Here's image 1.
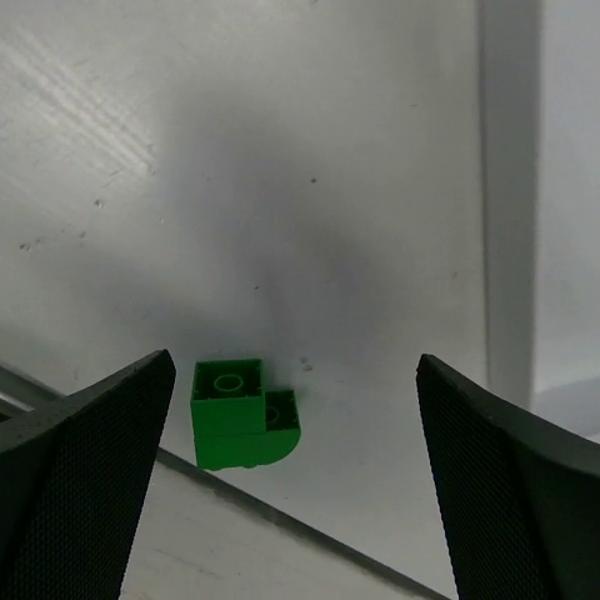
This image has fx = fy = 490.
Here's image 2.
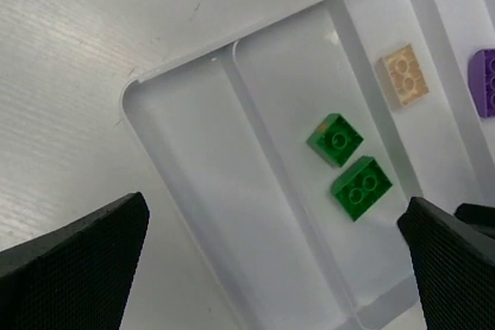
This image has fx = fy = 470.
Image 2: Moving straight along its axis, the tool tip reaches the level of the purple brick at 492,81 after 10 inches.
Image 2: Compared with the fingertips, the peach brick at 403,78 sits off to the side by 4 inches to the right.
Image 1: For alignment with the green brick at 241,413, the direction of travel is left.
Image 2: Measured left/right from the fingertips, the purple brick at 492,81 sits 8 inches to the right.
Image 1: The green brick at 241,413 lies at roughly 8 inches from the camera.
